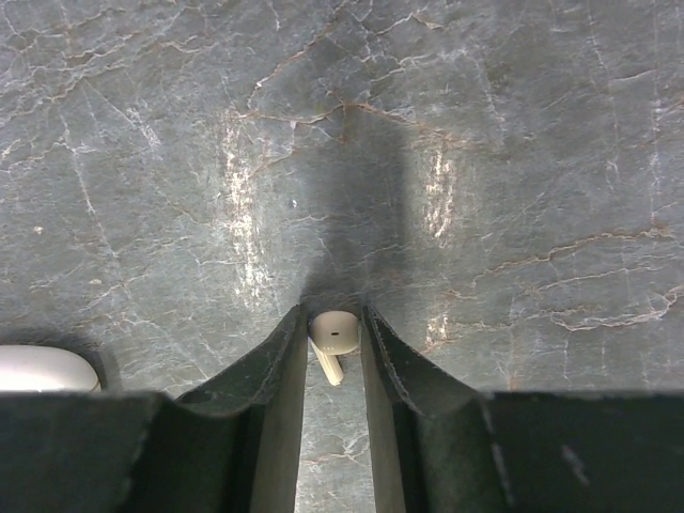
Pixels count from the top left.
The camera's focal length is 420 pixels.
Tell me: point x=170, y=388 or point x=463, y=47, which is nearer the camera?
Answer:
point x=463, y=47
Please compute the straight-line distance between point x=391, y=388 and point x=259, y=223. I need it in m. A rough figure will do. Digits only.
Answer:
0.08
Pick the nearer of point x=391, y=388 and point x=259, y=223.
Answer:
point x=391, y=388
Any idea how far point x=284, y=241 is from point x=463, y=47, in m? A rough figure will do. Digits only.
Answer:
0.08
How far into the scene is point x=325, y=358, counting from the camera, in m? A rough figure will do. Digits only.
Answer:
0.16
